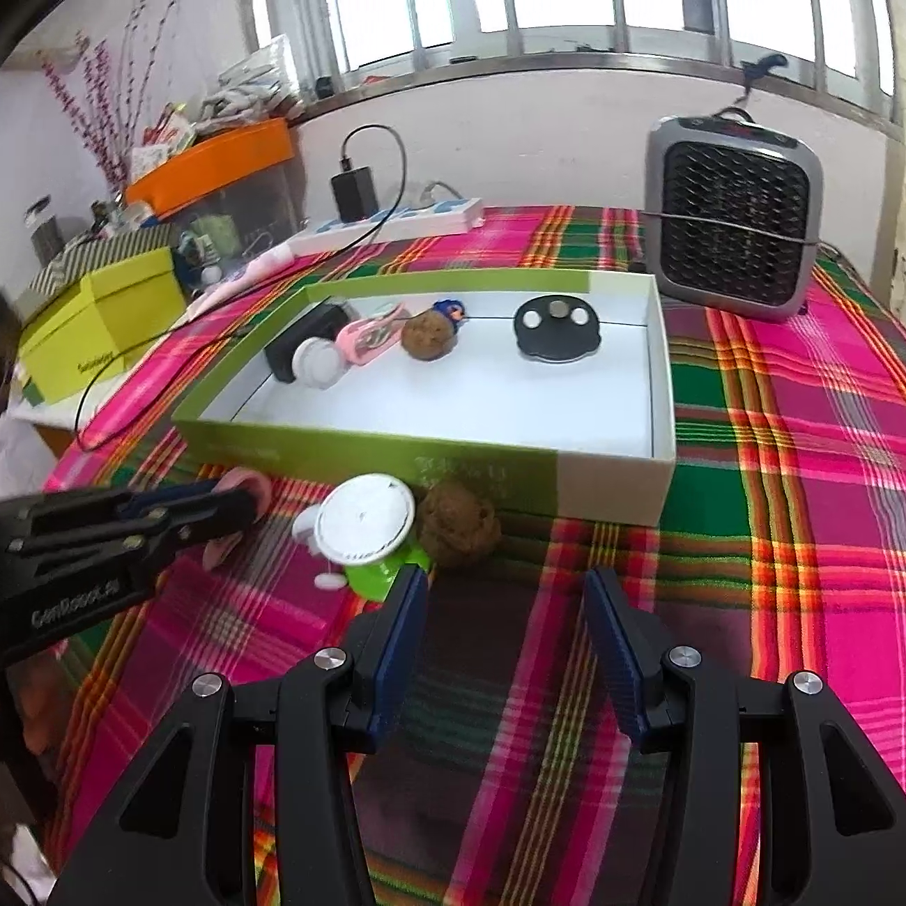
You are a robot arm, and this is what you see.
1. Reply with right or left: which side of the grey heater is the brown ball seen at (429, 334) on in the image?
left
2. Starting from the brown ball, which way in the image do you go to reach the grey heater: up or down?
up
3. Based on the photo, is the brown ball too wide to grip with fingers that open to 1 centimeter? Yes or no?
yes
